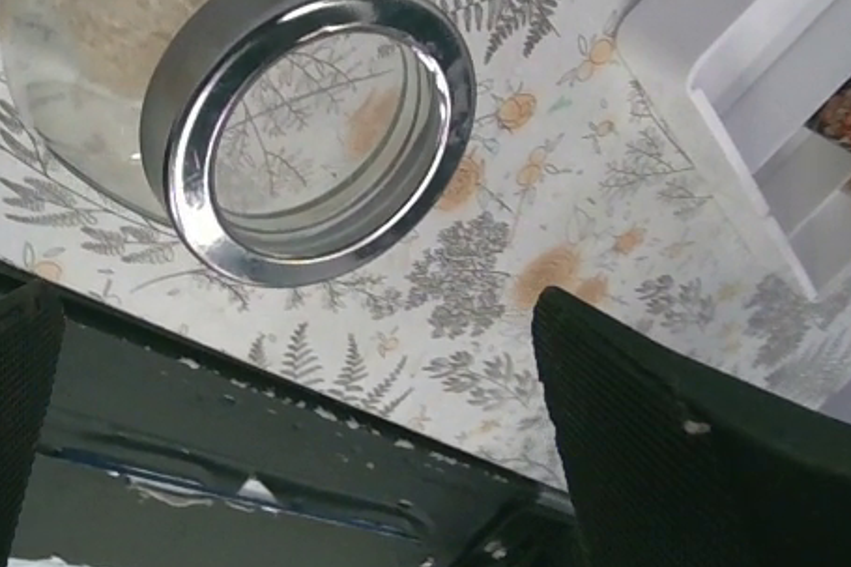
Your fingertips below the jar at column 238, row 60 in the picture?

yes

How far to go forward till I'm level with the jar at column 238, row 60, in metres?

0.025 metres

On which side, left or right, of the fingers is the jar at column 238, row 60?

left

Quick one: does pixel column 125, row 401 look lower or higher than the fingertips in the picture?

lower

